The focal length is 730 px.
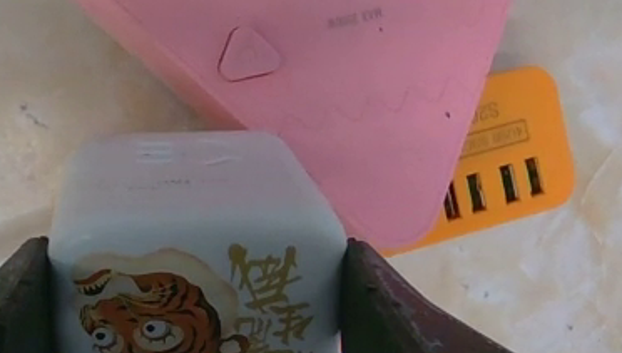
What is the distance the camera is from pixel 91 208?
129 millimetres

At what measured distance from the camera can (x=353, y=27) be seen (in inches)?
7.61

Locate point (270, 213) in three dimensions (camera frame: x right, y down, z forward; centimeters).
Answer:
(-0.8, 0.7, 13.4)

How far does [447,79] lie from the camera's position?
0.662ft

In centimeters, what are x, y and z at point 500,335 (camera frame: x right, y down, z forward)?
(8.3, 7.0, 33.4)

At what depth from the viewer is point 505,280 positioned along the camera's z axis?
12.68 inches

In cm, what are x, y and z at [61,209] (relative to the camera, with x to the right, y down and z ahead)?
(-4.7, 0.6, 13.1)

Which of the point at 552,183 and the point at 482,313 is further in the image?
the point at 482,313

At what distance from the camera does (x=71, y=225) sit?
126mm

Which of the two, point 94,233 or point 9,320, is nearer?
point 9,320

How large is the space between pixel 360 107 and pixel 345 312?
74 millimetres

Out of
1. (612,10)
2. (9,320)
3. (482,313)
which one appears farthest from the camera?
(482,313)

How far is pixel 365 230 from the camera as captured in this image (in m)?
0.198

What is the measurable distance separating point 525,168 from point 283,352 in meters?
0.135

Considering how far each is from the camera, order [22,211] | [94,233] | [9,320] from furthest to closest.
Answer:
[22,211] > [94,233] > [9,320]

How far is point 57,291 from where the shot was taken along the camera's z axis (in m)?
0.125

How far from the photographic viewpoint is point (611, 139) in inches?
12.34

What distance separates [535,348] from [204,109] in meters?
0.223

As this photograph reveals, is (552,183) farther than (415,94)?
Yes

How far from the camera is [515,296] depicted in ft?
1.077

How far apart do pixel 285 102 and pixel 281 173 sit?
1.56 inches

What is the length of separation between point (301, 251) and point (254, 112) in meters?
0.061
